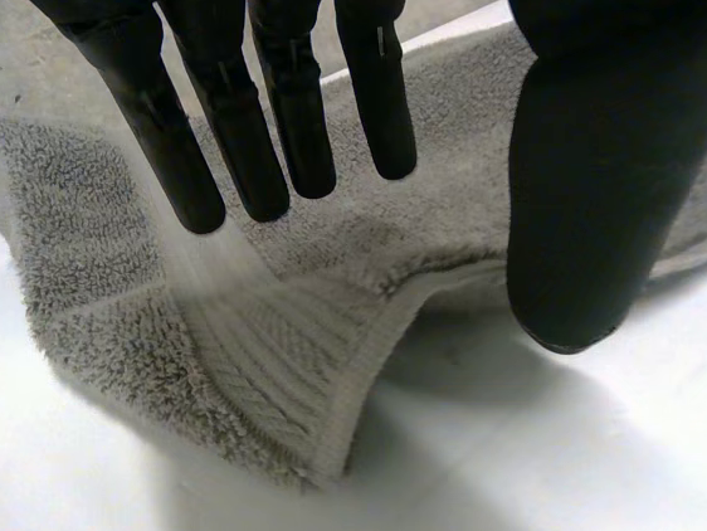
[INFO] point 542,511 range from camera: 183 mm
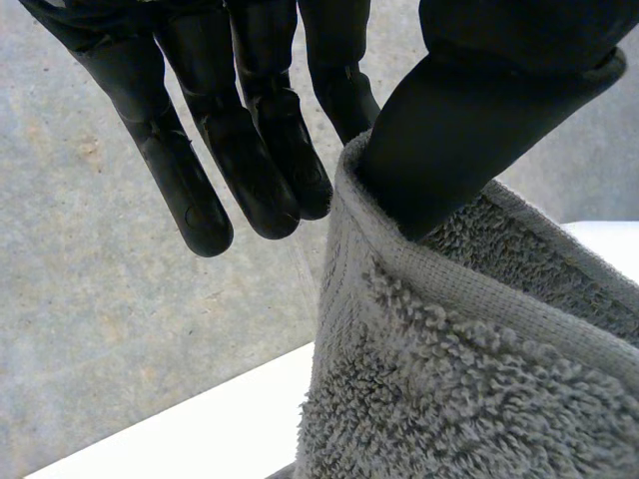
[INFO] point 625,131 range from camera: 982 mm
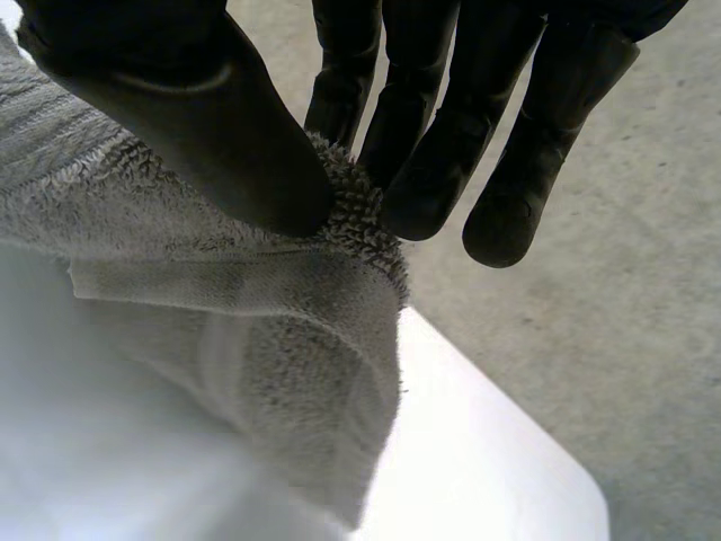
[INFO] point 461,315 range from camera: 685 mm
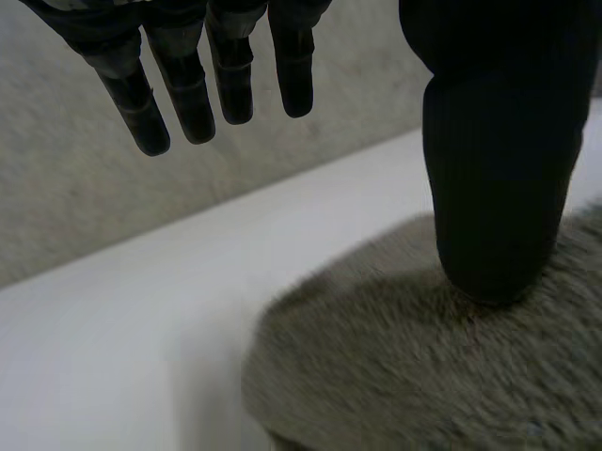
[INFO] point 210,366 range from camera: 301 mm
